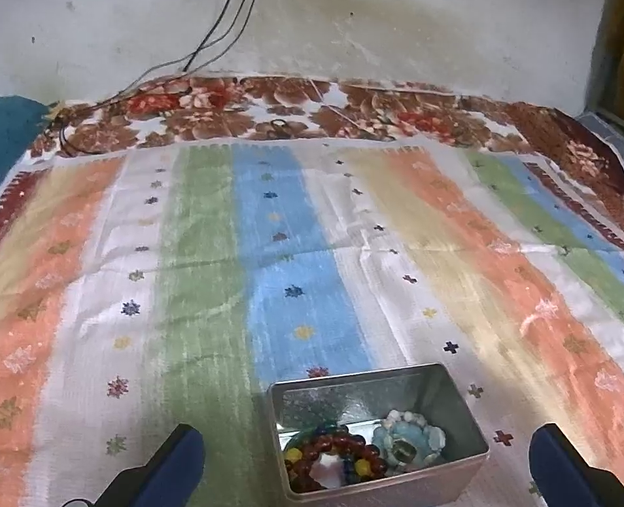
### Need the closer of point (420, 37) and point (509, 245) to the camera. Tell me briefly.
I'd say point (509, 245).

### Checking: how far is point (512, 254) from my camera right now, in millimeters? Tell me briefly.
About 562 mm.

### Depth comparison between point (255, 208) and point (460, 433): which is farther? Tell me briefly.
That would be point (255, 208).

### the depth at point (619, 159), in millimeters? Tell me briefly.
It's about 1002 mm away.

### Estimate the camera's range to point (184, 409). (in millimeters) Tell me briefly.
It's 309 mm away.

